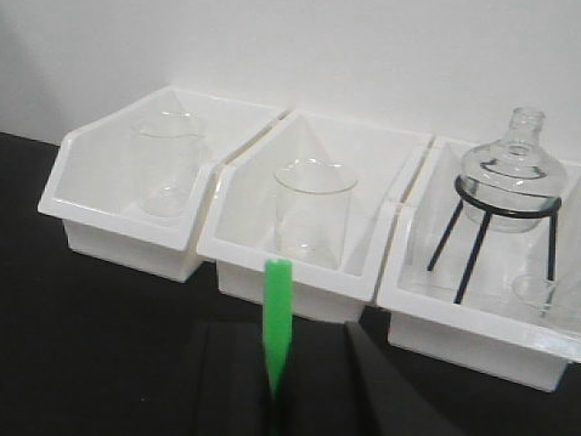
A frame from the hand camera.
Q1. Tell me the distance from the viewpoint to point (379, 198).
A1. 65.3 cm

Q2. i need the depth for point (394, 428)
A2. 8.5 cm

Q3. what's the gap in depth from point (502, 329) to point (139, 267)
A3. 12.7 cm

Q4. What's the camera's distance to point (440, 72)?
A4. 59.8 cm

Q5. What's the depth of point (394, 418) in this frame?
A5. 8.7 cm

